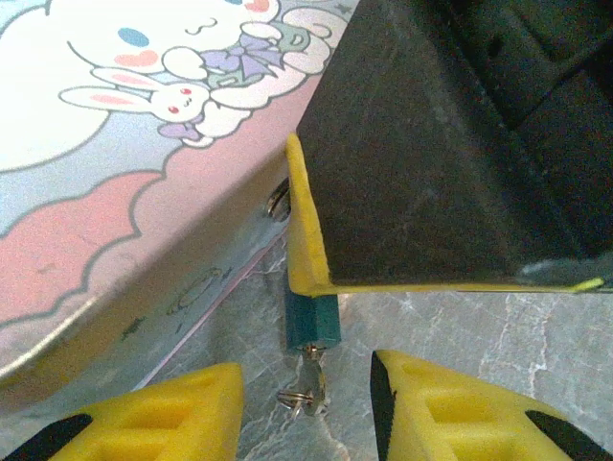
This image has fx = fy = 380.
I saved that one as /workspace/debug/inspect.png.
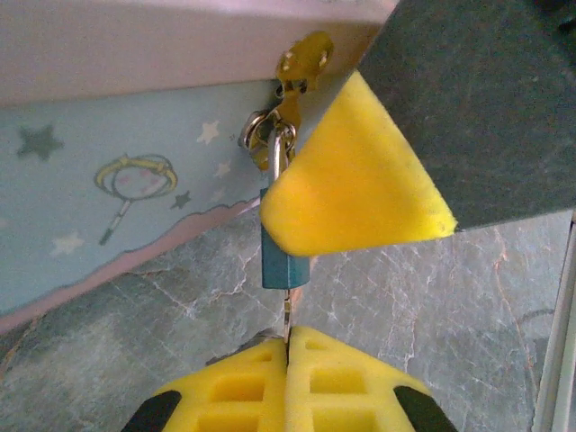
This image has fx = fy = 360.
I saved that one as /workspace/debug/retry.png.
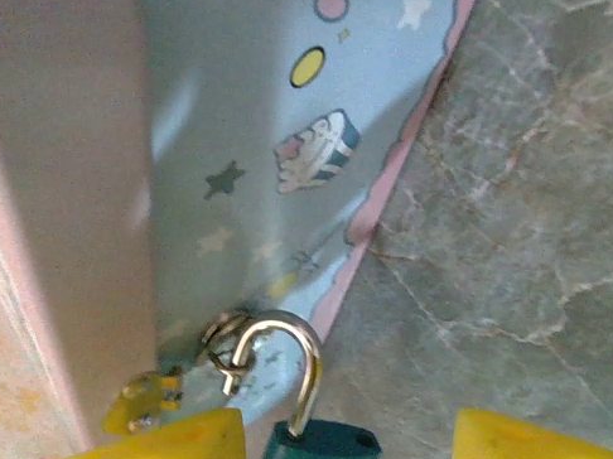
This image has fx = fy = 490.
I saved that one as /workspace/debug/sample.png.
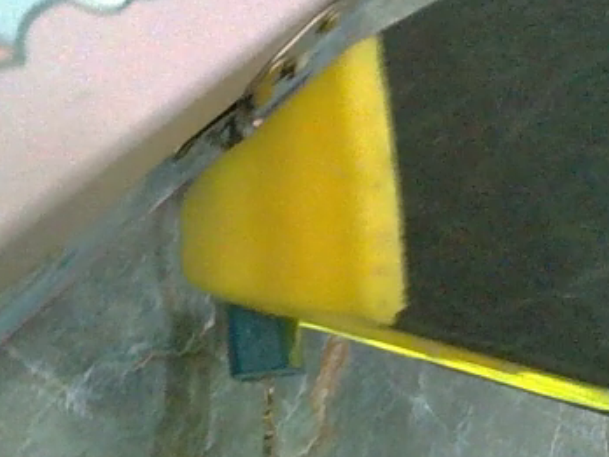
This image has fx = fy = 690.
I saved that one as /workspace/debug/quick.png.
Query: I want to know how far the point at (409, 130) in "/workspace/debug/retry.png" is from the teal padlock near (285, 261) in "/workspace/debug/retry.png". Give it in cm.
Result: ~4.3 centimetres.
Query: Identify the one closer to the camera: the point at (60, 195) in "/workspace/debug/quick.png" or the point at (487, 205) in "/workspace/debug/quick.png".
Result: The point at (60, 195) in "/workspace/debug/quick.png".
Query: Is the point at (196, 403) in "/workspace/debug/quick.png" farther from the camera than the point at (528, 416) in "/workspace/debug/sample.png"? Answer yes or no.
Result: Yes.
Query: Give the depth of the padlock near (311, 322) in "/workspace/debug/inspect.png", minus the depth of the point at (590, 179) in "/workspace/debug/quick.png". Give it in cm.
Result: 2.5 centimetres.
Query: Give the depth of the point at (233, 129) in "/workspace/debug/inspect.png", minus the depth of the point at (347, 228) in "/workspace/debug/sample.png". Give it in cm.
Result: -3.5 centimetres.
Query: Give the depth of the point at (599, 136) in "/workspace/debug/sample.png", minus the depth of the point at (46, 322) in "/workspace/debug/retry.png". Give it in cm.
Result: -4.6 centimetres.
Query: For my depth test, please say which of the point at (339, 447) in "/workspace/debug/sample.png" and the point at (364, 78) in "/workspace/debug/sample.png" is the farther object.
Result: The point at (339, 447) in "/workspace/debug/sample.png".
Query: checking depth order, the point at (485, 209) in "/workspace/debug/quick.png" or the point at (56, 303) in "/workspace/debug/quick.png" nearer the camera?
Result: The point at (485, 209) in "/workspace/debug/quick.png".
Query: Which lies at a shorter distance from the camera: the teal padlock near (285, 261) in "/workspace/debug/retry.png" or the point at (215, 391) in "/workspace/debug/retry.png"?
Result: The point at (215, 391) in "/workspace/debug/retry.png".
